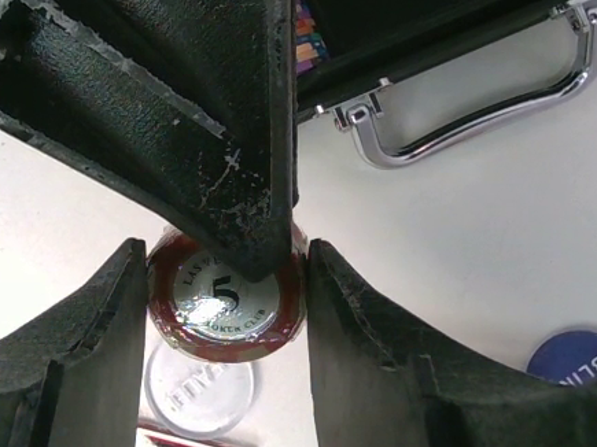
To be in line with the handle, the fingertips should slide 146 mm to the right.
